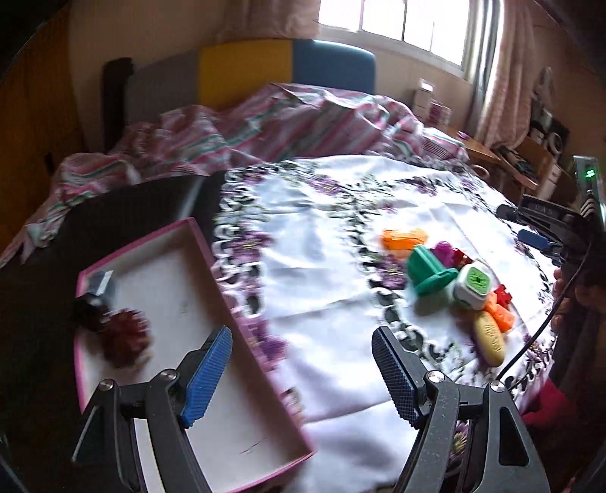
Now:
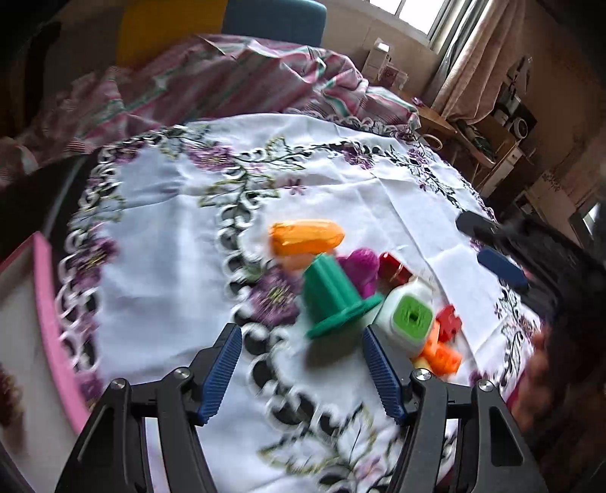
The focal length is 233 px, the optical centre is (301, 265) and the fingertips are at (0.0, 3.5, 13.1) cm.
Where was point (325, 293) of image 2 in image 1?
[424, 265]
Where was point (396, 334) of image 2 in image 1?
[469, 288]
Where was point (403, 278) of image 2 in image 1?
[468, 262]
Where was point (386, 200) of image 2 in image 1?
[450, 218]
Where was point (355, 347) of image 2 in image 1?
[443, 306]
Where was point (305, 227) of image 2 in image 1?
[404, 230]
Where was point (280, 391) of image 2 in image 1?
[402, 328]
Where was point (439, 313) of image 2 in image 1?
[495, 289]
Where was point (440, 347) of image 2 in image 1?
[498, 307]
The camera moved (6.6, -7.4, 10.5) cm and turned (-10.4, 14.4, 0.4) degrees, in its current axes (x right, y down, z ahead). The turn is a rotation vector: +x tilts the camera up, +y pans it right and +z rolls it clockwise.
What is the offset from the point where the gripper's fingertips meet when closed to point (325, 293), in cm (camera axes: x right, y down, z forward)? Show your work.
Same point in image 1: (424, 265)
Lens distortion: large, but it mostly cancels out here
Corrected for the turn = (424, 265) rotated by (10.4, -14.4, -0.4) degrees = (358, 223)
Disparity in y = 223 - 293 = -70 px
Pixels from centre = 223 - 265 = -42 px
Depth = (focal length * move down - pixels from centre * move ahead) / disparity = (233 * (-7.4) - (-42) * 10.5) / (-70) = (-1724.2 - (-441)) / (-70) = -1283.2 / (-70) = 18.3 cm
Right of the camera = (x - centre x) * depth / focal length = (325 - 301) * 18.3 / 233 = 1.9 cm
Down from the camera = (y - centre y) * depth / focal length = (293 - 265) * 18.3 / 233 = 2.2 cm
From the fingertips = (right, down, depth) - fingertips = (1.9, 2.2, 18.3) - (0.0, 3.5, 13.1) = (1.9, -1.3, 5.2) cm
Between the fingers? no
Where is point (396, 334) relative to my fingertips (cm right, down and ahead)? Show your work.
Same point in image 1: (469, 288)
Lens distortion: large, but it mostly cancels out here
Corrected for the turn = (469, 288) rotated by (10.4, -14.4, -0.4) degrees = (392, 244)
Disparity in y = 244 - 334 = -90 px
Pixels from centre = 244 - 265 = -21 px
Depth = (focal length * move down - pixels from centre * move ahead) / disparity = (233 * (-7.4) - (-21) * 10.5) / (-90) = (-1724.2 - (-220.5)) / (-90) = -1503.7 / (-90) = 16.7 cm
Right of the camera: about 7.5 cm
Down from the camera: about 5.4 cm
From the fingertips = (right, down, depth) - fingertips = (7.5, 5.4, 16.7) - (0.0, 3.5, 13.1) = (7.5, 1.9, 3.6) cm
Between the fingers? no
